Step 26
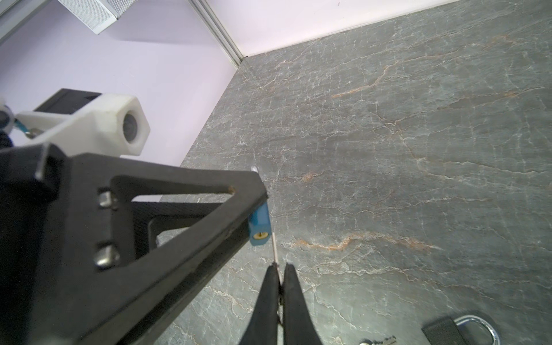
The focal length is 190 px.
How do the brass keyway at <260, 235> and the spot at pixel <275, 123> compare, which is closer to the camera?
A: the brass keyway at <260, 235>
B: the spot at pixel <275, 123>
A
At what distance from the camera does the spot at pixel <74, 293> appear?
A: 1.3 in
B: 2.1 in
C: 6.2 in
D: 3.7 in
B
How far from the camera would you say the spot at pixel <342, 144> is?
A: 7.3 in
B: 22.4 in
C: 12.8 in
C
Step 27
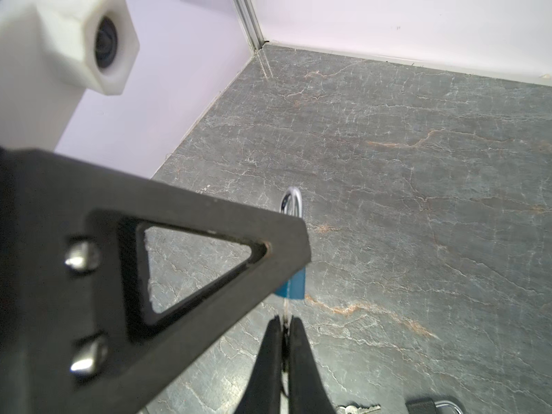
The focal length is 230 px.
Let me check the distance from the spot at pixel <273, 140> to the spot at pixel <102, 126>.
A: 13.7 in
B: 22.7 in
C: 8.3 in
A
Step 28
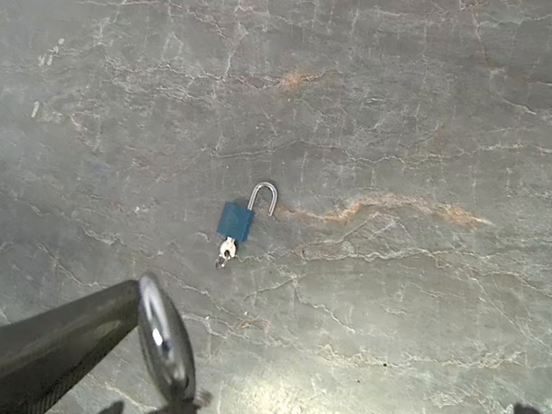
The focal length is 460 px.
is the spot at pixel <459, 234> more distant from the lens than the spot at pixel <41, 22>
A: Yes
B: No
B
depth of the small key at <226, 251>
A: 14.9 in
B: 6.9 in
A
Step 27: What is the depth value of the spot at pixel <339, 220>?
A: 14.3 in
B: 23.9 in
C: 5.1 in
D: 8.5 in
A
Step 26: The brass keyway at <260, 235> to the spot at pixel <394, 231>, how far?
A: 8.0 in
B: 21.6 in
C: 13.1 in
A
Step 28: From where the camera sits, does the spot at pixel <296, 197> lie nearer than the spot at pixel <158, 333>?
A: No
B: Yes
A
